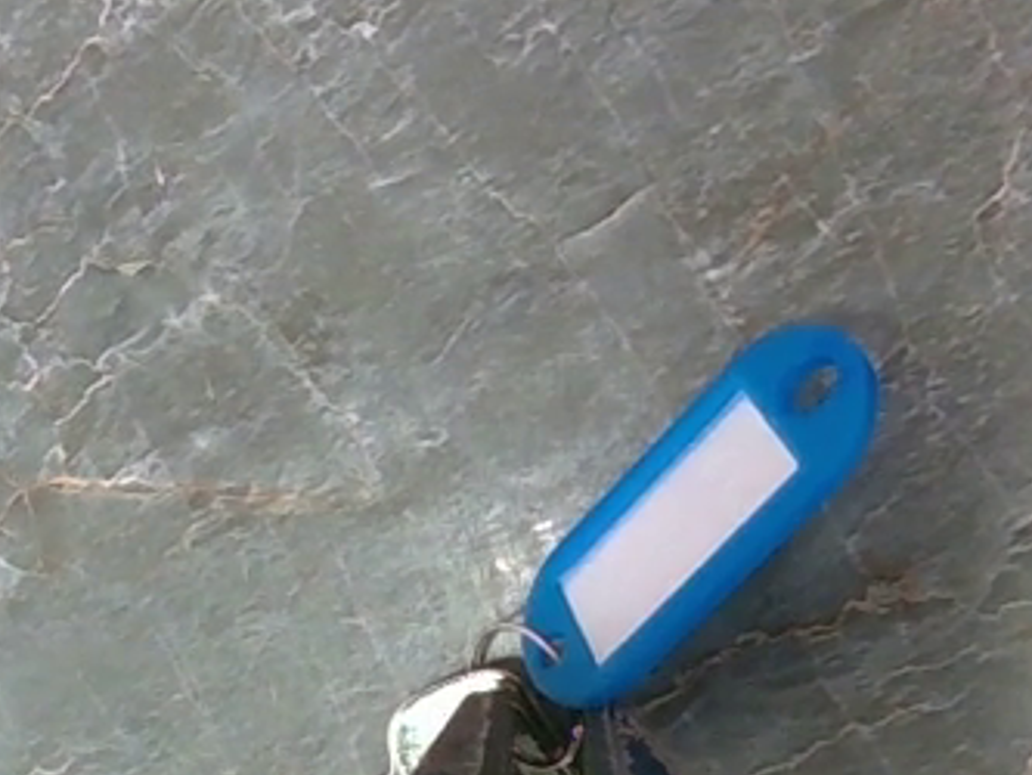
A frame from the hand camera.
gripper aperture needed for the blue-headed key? ~16 millimeters
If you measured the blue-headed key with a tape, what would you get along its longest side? ~48 millimeters
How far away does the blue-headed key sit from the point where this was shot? ~135 millimeters
